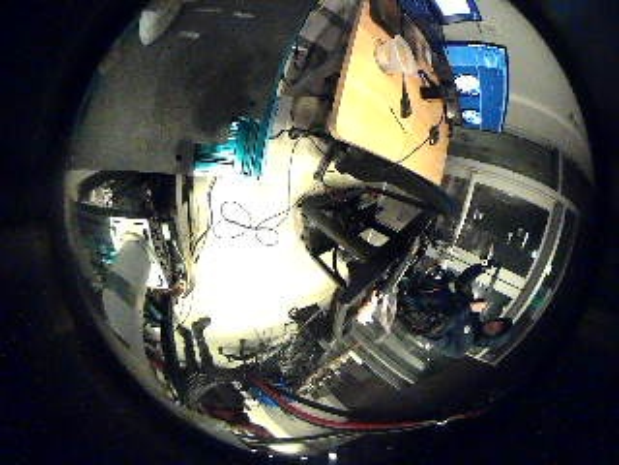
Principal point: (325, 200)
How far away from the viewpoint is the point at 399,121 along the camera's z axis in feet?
1.42

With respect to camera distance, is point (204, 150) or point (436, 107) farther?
point (436, 107)

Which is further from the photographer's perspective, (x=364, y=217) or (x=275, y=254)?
(x=364, y=217)

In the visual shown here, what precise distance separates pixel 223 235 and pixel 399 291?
110.5cm

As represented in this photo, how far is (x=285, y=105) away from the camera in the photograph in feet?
2.87

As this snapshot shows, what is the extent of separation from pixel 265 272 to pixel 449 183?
7.832 ft

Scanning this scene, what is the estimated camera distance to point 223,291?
0.88 meters

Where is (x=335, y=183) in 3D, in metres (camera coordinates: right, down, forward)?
(0.061, -0.106, 1.287)

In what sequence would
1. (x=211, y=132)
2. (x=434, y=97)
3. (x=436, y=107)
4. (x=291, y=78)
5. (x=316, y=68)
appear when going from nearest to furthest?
(x=211, y=132)
(x=434, y=97)
(x=316, y=68)
(x=436, y=107)
(x=291, y=78)

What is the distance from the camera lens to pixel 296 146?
100.5cm

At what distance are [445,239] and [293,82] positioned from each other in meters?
1.70

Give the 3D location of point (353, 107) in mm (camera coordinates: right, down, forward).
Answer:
(56, -203, 305)

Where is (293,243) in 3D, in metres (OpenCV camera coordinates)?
(-0.308, 0.414, 1.194)

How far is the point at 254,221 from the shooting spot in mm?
951

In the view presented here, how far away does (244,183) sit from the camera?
2.799 feet

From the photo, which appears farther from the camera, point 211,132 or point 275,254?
point 275,254

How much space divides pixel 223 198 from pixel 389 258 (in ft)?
3.17

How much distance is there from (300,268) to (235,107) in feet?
4.71

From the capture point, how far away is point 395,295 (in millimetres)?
444

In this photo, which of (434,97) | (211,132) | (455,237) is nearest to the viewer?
(211,132)

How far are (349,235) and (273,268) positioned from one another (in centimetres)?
87.1

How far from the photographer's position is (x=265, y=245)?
40.91 inches

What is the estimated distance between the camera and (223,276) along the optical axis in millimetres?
869
